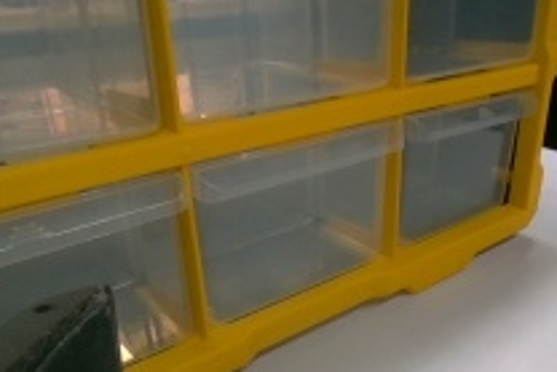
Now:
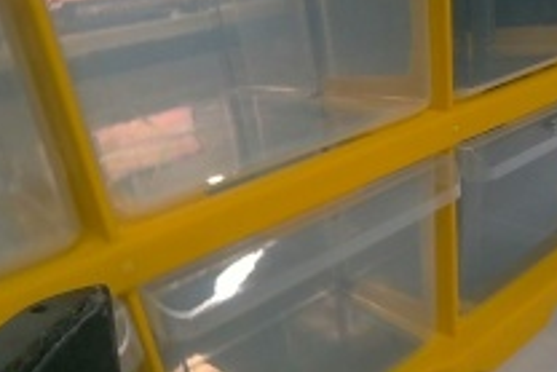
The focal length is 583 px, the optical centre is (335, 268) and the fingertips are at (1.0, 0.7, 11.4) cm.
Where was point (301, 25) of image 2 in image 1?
[306, 18]
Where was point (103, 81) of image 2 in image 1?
[173, 39]
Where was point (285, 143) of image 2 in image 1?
[287, 95]
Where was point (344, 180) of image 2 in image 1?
[325, 123]
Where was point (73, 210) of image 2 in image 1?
[158, 110]
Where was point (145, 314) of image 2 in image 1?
[191, 182]
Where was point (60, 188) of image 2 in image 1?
[151, 96]
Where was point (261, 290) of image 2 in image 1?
[264, 182]
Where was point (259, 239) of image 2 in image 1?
[268, 151]
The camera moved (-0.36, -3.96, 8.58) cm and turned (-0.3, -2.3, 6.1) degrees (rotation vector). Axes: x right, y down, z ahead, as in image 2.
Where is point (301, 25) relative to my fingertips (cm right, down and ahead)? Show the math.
In image 1: (306, 18)
Lens distortion: small
Corrected for the turn = (306, 18) rotated by (0.3, 2.3, -6.1) degrees = (303, 18)
Shift in y = 18 − 25 = -7 px, too small to triangulate
Depth by eye ≈ 16.2 cm
Right of the camera = (x − centre x) × depth / focal length = (301 − 335) × 16.2 / 583 = -0.9 cm
Down from the camera = (y − centre y) × depth / focal length = (25 − 268) × 16.2 / 583 = -6.8 cm
From the fingertips = (right, down, depth) − fingertips = (-0.9, -6.8, 16.2) − (1.0, 0.7, 11.4) = (-1.9, -7.5, 4.8) cm
Between the fingers? no
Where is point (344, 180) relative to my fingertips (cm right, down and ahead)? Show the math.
In image 1: (325, 123)
Lens distortion: small
Corrected for the turn = (325, 123) rotated by (0.3, 2.3, -6.1) degrees = (333, 120)
Shift in y = 120 − 180 = -60 px
Pixels from centre = 120 − 268 = -148 px
Depth = (focal length × move down − pixels from centre × move ahead) / shift = (583 × (-3.96) − (-148) × 8.58) / (-60) = (-2308.68 − (-1269.84)) / (-60) = -1038.84 / (-60) = 17.3 cm
Right of the camera = (x − centre x) × depth / focal length = (344 − 335) × 17.3 / 583 = 0.3 cm
Down from the camera = (y − centre y) × depth / focal length = (180 − 268) × 17.3 / 583 = -2.6 cm
From the fingertips = (right, down, depth) − fingertips = (0.3, -2.6, 17.3) − (1.0, 0.7, 11.4) = (-0.7, -3.3, 5.9) cm
Between the fingers? no
